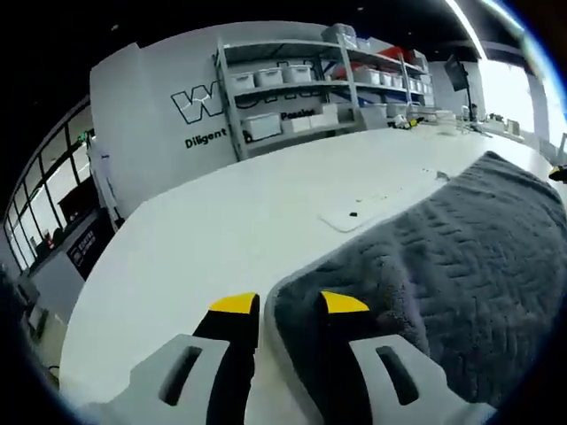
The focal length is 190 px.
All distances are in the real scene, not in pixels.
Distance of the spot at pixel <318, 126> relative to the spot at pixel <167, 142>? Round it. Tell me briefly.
Around 185 cm, point to point.
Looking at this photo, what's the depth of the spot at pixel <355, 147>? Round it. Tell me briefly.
Around 55 cm.
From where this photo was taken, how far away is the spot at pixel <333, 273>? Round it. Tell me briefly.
Its depth is about 14 cm.
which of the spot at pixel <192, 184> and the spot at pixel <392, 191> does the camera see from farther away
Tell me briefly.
The spot at pixel <192, 184> lies farther out.
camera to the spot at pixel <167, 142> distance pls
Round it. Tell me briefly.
I'd say 183 cm.
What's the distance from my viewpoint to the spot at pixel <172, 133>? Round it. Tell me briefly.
It's about 182 cm away.
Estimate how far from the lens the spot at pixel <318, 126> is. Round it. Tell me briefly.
The camera is 210 cm from the spot at pixel <318, 126>.
